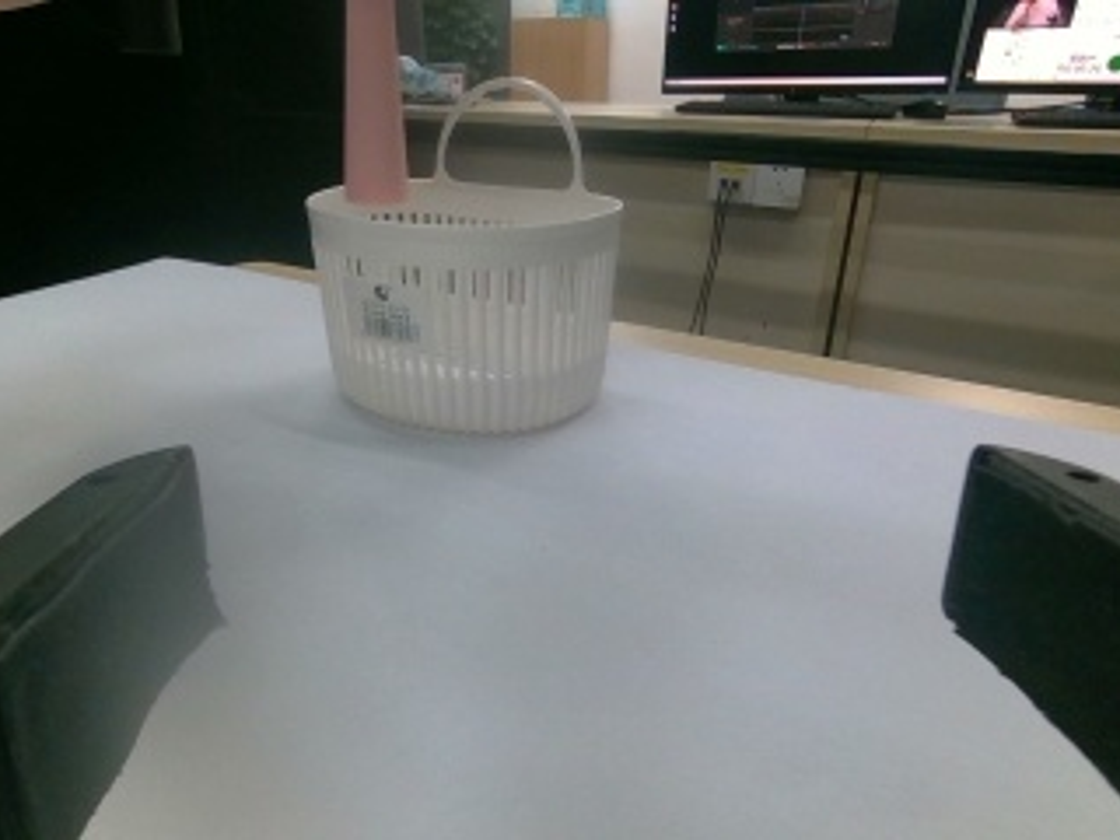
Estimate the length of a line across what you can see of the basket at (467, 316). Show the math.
Physical size: about 14.2 cm
Edge pixels: (323, 285), (616, 238)
Size in the image = sqrt((616 - 323)^2 + (285 - 238)^2) = 297 px
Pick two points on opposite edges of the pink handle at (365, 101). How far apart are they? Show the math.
Physical size: about 3.0 cm
Edge pixels: (344, 101), (400, 101)
Size in the image = 400 - 344 = 56 px
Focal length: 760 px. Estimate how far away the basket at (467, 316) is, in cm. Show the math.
Distance from the camera = focal length * physical size / size in the image = 760 * 14.2 / 297 = 36.3 cm
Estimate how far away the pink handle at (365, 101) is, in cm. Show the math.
Distance from the camera = focal length * physical size / size in the image = 760 * 3.0 / 56 = 40.7 cm
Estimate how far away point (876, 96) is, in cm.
158.6
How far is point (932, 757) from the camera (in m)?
0.195
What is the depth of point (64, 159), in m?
0.973
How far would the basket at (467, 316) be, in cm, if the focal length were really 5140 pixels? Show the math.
Distance from the camera = focal length * physical size / size in the image = 5140 * 14.2 / 297 = 245.8 cm
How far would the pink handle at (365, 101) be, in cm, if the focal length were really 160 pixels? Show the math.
Distance from the camera = focal length * physical size / size in the image = 160 * 3.0 / 56 = 8.6 cm
